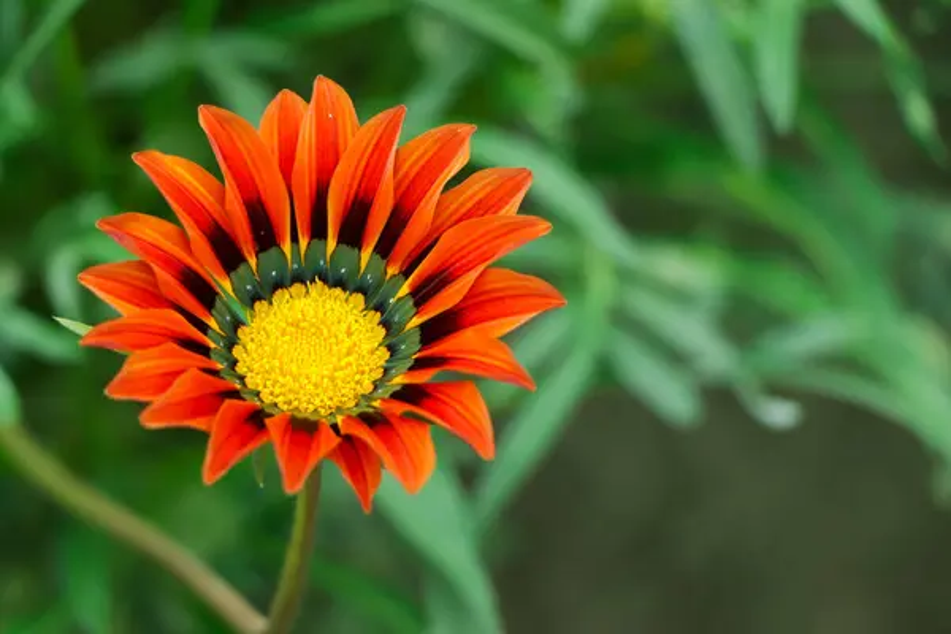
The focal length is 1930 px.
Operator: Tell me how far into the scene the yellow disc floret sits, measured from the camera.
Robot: Approximately 31.2 cm.
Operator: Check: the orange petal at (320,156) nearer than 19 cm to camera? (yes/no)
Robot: no
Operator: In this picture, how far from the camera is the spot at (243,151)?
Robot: Depth: 30.4 cm.
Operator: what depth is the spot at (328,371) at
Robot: Roughly 30.8 cm.
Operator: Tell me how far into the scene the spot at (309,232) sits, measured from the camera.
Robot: 32.4 cm, roughly.
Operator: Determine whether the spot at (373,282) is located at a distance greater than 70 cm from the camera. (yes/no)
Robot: no
